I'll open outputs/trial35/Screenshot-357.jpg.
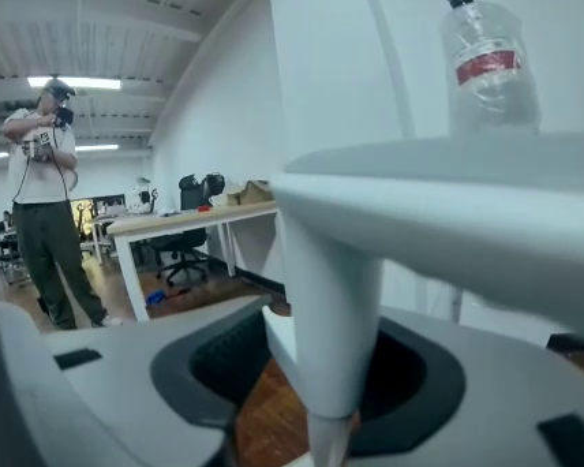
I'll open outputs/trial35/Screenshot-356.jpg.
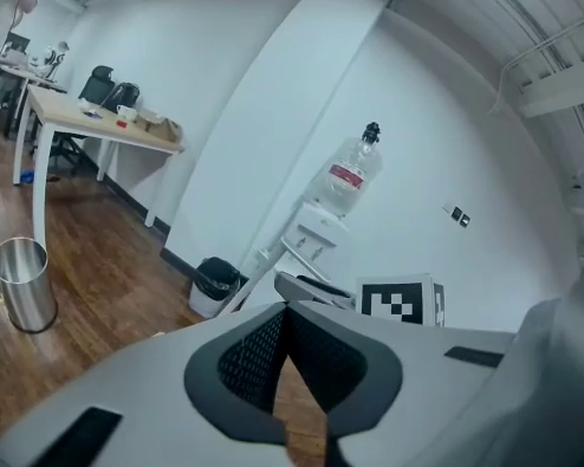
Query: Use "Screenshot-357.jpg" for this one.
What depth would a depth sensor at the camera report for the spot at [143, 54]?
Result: 1.91 meters
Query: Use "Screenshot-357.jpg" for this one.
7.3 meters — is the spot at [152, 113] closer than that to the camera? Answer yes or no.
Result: yes
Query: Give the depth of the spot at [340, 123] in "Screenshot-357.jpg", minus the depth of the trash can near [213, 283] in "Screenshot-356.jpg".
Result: -0.18 meters
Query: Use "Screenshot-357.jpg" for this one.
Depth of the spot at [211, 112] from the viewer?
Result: 1.88 meters
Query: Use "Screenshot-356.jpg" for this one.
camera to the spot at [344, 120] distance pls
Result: 1.06 meters
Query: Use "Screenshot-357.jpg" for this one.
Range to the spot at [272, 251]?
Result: 1.62 meters
